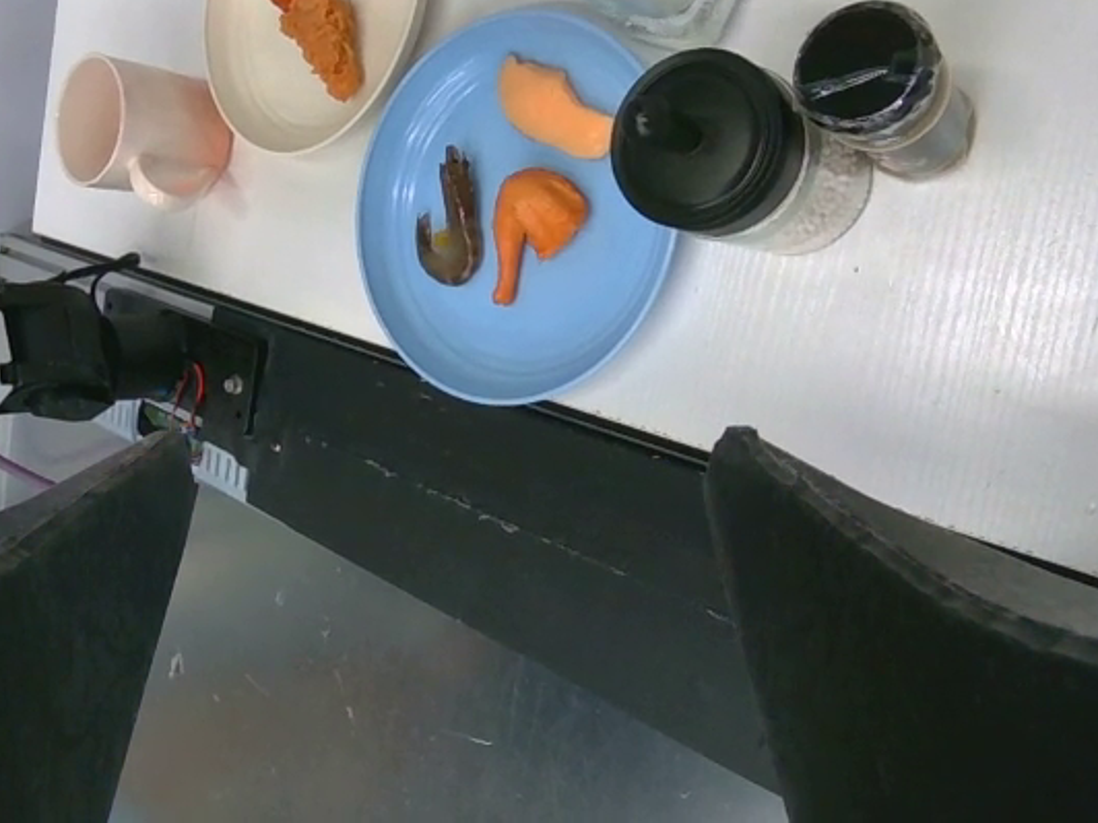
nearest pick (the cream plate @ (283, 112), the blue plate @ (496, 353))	the blue plate
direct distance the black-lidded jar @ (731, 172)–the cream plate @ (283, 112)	372 mm
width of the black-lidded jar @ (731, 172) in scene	54 mm
